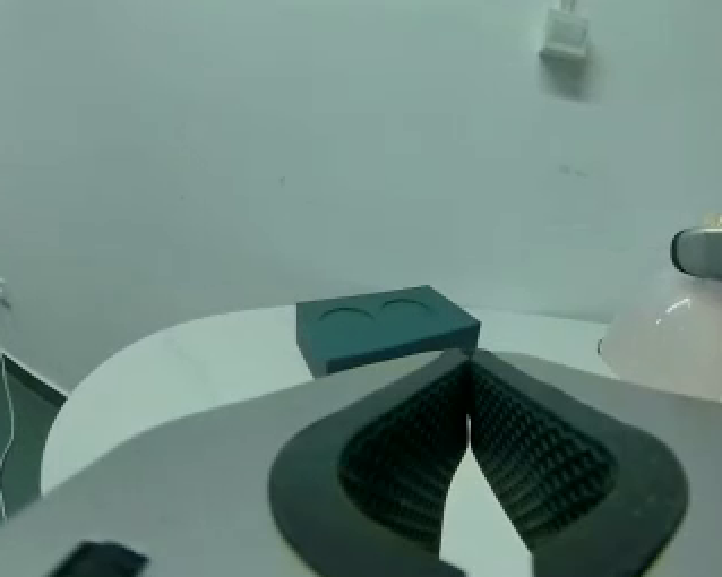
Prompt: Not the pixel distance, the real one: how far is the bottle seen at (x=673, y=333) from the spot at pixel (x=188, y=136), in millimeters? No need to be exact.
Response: 870 mm

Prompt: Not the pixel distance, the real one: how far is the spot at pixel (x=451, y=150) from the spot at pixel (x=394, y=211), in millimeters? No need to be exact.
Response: 166 mm

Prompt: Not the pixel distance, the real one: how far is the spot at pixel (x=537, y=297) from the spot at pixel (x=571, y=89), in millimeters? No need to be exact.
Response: 448 mm

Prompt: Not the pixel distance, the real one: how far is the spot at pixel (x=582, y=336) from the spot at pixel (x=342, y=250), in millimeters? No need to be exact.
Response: 516 mm

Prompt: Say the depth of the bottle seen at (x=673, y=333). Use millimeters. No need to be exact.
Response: 136 mm

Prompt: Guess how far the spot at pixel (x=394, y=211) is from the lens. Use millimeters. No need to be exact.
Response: 668 mm

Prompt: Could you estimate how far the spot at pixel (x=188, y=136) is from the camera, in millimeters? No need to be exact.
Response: 712 mm

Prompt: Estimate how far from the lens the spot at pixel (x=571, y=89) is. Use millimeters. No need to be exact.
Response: 489 mm

